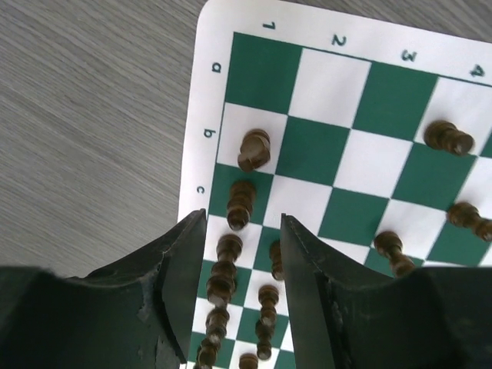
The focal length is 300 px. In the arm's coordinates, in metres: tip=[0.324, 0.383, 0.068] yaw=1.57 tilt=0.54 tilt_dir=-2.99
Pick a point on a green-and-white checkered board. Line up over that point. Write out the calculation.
Green-and-white checkered board: at (330, 81)
Spot straight below the gripper: (244, 210)
Offset right in the image ≈ 0.044 m
Offset up in the image ≈ 0.065 m
Image right, in the arm's axes = (cos(yaw), sin(yaw)) = (cos(1.57), sin(1.57)) = (0.001, 1.000)
Image up, in the arm's axes = (-sin(yaw), cos(yaw)) = (-1.000, 0.001)
Move = offset right × image right + offset up × image up = 0.044 × (0.001, 1.000) + 0.065 × (-1.000, 0.001) = (-0.065, 0.044) m
Target = tip + move = (0.324, 0.383) + (-0.065, 0.044) = (0.259, 0.427) m
Length of the move = √((-0.065)² + 0.044²) = 0.078 m
Lined up already (within 0.02 m)? 0.078 ≥ 0.02, so no
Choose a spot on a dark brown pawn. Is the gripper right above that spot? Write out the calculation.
Dark brown pawn: at (463, 214)
Spot straight below the gripper: (244, 210)
Offset right in the image ≈ 0.127 m
Offset up in the image ≈ -0.007 m
Image right, in the arm's axes = (cos(yaw), sin(yaw)) = (cos(1.57), sin(1.57)) = (0.001, 1.000)
Image up, in the arm's axes = (-sin(yaw), cos(yaw)) = (-1.000, 0.001)
Move = offset right × image right + offset up × image up = 0.127 × (0.001, 1.000) + (-0.007) × (-1.000, 0.001) = (0.007, 0.127) m
Target = tip + move = (0.324, 0.383) + (0.007, 0.127) = (0.331, 0.510) m
Length of the move = √(0.007² + 0.127²) = 0.127 m
Lined up (within 0.02 m)? 0.127 ≥ 0.02, so no
